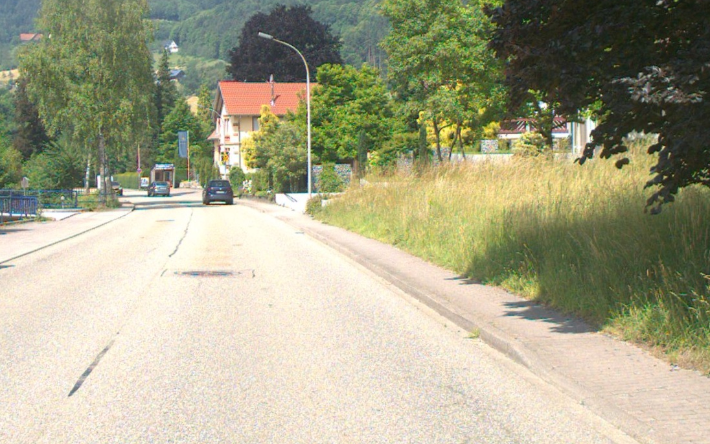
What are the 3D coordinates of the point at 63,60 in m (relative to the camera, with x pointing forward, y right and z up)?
(58.38, -16.62, 8.74)

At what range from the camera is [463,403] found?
24.2 feet

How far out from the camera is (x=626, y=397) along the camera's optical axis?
24.4ft

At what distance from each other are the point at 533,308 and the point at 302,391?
179 inches

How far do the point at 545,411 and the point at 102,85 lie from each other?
54.1 m

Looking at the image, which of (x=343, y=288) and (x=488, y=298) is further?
(x=343, y=288)

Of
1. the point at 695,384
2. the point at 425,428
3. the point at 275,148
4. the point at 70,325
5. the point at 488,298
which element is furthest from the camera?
the point at 275,148

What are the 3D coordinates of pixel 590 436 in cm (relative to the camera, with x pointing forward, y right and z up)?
(646, 141, -122)

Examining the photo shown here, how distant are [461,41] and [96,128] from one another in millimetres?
25902

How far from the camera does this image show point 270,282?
15.7 meters

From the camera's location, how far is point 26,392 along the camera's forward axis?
742 centimetres

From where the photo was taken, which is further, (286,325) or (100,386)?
(286,325)

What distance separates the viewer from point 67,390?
7551mm

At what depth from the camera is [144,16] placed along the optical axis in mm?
69606

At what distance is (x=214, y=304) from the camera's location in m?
12.9

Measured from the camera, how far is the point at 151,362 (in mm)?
8870

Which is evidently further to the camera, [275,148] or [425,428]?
[275,148]

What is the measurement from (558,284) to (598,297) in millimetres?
1370

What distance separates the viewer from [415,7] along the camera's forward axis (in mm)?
39460

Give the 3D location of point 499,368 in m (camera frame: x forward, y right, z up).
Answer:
(8.78, 1.19, -1.14)

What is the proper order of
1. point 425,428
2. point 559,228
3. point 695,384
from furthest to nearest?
point 559,228
point 695,384
point 425,428

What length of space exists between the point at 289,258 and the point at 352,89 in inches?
2147

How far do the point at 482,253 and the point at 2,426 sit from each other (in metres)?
10.2
